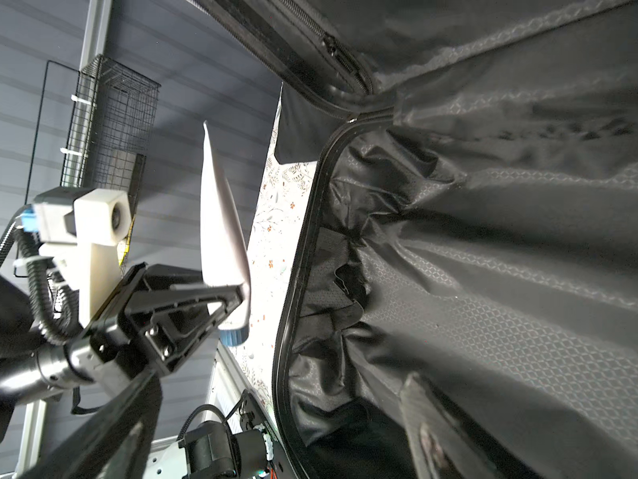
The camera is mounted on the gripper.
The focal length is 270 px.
Q: Which one's nearer, the surface at (421, 113) or the surface at (444, 277)?
1: the surface at (444, 277) 2: the surface at (421, 113)
A: 2
Q: Is it the surface at (178, 188) or the surface at (333, 400) that's farther from the camera?
1: the surface at (333, 400) 2: the surface at (178, 188)
A: 2
Q: Find the depth of the surface at (10, 99).
1: 24.5 inches 2: 14.6 inches 3: 8.7 inches 4: 5.2 inches
A: 2
Q: Checking: how far is the surface at (488, 75) from the surface at (421, 113)?
1: 3.1 inches 2: 1.7 inches 3: 5.6 inches 4: 0.9 inches
A: 2
Q: i need the depth for the surface at (459, 354)
1: 10.1 inches 2: 5.2 inches 3: 2.7 inches
A: 1
Q: What's the distance from my viewpoint to the surface at (488, 75)?
1: 27.4 inches 2: 6.8 inches 3: 13.6 inches
A: 2
Q: how far away is the surface at (333, 400) from the surface at (444, 277)
1: 68.2 inches 2: 14.7 inches 3: 31.6 inches 4: 6.8 inches
A: 4
